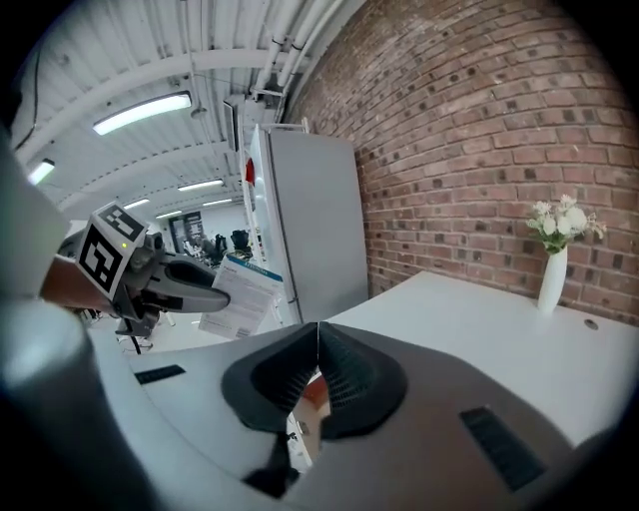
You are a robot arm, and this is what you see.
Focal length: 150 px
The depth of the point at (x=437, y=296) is 0.460 m.
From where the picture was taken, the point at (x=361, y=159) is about 0.857 m away.
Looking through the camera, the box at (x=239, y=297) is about 0.186 m away.
